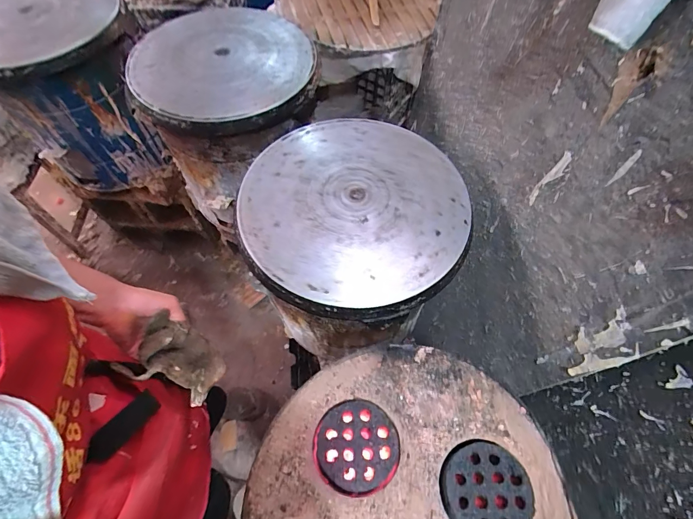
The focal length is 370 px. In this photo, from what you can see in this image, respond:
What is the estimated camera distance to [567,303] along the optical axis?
0.523 metres

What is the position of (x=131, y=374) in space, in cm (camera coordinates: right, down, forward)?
(-27.3, 14.7, 46.9)

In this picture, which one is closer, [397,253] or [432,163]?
[397,253]

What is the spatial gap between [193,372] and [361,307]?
10.25 inches

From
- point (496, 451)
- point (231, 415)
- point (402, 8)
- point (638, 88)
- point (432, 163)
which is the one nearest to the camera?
point (638, 88)

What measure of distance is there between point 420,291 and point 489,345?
324 mm

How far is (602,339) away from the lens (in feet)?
1.535

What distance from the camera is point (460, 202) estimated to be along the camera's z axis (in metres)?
0.608

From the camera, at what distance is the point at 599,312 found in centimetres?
47.2

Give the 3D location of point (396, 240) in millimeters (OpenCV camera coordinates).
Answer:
(77, -30, 569)

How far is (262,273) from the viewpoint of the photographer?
55.4 cm

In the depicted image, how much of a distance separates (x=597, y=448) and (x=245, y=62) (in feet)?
2.998

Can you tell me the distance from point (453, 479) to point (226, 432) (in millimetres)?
1040

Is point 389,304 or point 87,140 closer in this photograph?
point 389,304

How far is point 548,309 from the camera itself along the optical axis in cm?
57.5

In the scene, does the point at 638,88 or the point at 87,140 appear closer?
the point at 638,88

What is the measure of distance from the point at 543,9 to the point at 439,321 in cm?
70.6

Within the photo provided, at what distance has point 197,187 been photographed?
2.986ft

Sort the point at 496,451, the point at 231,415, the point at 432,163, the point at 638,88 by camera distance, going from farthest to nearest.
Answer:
1. the point at 231,415
2. the point at 432,163
3. the point at 496,451
4. the point at 638,88

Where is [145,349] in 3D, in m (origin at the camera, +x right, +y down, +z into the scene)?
(-0.264, 0.118, 0.487)

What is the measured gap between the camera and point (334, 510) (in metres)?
0.428

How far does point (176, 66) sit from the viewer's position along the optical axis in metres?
0.756

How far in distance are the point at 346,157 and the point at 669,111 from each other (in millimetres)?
434
